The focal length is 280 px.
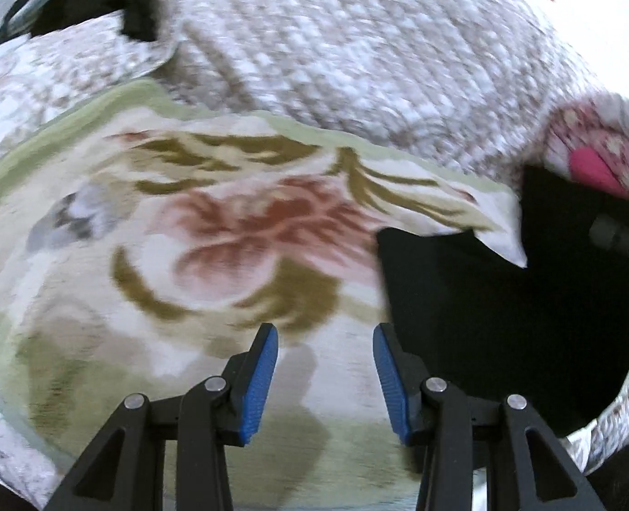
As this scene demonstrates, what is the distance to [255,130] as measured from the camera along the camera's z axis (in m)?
0.34

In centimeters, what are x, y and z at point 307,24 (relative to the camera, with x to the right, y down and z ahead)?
(-1.6, -40.0, 36.7)

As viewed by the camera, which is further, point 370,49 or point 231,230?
point 370,49

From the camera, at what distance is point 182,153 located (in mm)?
257

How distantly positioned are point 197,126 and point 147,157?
87 mm

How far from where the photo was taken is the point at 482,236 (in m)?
0.31

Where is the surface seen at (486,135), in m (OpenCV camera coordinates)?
(0.356, -0.252, 0.469)

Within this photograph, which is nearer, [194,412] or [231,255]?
[194,412]

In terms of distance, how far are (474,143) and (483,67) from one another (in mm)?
166

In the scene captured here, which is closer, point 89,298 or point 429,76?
point 89,298

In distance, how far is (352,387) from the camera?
5.83 inches

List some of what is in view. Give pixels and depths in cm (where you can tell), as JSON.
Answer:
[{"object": "black pants", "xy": [511, 317], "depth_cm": 19.6}, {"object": "floral fleece blanket", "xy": [237, 226], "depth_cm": 24.3}, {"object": "quilted beige bedspread", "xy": [351, 57], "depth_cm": 40.2}, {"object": "rolled pink floral quilt", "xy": [602, 162]}]

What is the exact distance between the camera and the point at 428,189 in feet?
1.19

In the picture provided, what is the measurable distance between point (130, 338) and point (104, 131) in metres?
0.28

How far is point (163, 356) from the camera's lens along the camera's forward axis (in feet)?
0.44

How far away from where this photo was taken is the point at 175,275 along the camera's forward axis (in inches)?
7.20

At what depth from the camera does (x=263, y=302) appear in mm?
181
